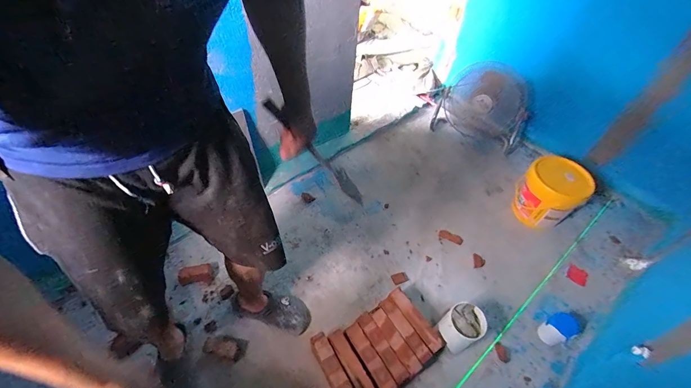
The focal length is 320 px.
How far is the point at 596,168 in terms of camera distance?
1604 millimetres

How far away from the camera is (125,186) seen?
541 mm

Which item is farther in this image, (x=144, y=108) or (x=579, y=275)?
(x=579, y=275)

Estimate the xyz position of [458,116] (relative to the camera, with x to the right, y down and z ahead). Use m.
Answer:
(0.640, -0.442, 1.833)

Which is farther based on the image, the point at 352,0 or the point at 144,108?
the point at 352,0

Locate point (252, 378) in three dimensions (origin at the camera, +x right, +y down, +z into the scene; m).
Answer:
(-0.298, 0.592, 1.036)

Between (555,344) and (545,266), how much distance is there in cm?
32.6

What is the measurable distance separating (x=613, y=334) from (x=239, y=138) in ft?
4.679

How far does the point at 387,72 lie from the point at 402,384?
1834 millimetres

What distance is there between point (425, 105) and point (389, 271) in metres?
1.134

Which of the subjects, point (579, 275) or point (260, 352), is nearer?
point (260, 352)

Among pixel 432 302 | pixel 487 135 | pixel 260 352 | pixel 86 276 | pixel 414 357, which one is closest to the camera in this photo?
pixel 86 276

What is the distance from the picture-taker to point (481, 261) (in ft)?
4.319

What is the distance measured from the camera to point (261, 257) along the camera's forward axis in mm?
784

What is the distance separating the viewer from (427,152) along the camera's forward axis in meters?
1.747

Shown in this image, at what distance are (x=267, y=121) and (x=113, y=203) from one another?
0.792m

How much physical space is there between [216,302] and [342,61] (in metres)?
1.093

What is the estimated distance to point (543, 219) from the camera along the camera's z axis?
4.517 feet

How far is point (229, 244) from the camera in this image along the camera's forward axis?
74.6 centimetres

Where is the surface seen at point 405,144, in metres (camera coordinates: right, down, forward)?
(0.329, -0.273, 1.772)

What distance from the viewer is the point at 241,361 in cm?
106.2

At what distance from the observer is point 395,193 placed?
5.321 feet

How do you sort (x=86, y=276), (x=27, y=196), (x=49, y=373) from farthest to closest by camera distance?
(x=86, y=276)
(x=27, y=196)
(x=49, y=373)
